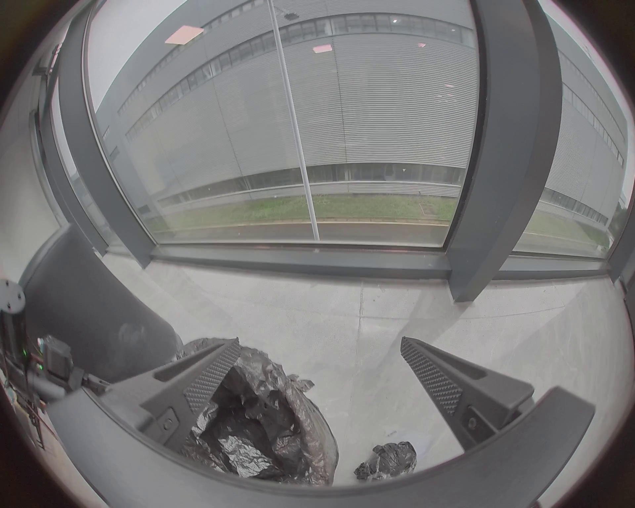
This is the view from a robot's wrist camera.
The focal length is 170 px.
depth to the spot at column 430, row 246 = 45cm
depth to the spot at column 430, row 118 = 25cm
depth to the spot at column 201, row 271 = 62cm
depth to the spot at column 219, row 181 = 47cm
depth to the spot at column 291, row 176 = 42cm
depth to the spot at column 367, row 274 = 47cm
